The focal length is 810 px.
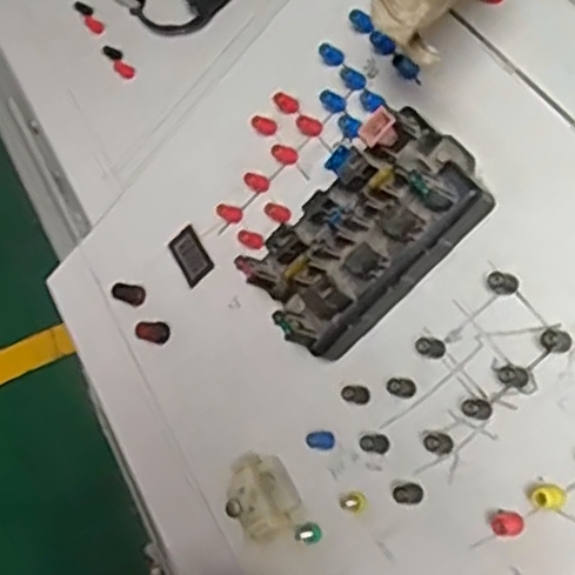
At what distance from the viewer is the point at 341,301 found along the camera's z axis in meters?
0.519

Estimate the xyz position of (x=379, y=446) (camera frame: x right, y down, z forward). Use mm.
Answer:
(58, 101, 524)

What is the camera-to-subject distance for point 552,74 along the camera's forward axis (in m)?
0.520

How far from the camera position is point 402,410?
20.64 inches

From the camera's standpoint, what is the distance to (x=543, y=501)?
1.474 ft

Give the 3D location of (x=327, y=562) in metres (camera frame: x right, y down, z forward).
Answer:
(0.026, 0.180, 0.539)

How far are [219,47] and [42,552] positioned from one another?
1.311 m

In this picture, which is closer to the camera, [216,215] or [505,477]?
[505,477]

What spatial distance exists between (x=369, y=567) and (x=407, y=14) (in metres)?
0.338

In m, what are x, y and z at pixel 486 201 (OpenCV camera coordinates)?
(0.123, -0.054, 0.507)

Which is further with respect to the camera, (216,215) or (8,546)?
(8,546)

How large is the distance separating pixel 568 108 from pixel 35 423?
1.475 m

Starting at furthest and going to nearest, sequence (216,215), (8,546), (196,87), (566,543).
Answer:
(8,546), (196,87), (216,215), (566,543)

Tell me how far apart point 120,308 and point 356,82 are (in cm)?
26.3

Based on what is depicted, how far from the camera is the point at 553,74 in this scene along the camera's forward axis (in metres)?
0.520

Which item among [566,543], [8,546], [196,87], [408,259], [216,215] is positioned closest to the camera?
[566,543]

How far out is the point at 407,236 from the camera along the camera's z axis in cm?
49.9

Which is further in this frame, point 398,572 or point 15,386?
point 15,386

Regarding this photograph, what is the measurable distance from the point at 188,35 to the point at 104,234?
20.3 centimetres

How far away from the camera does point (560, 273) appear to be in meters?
0.493

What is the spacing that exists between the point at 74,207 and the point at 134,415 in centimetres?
26.9

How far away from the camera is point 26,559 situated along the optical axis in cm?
168.3

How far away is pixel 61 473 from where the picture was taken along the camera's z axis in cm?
172.8
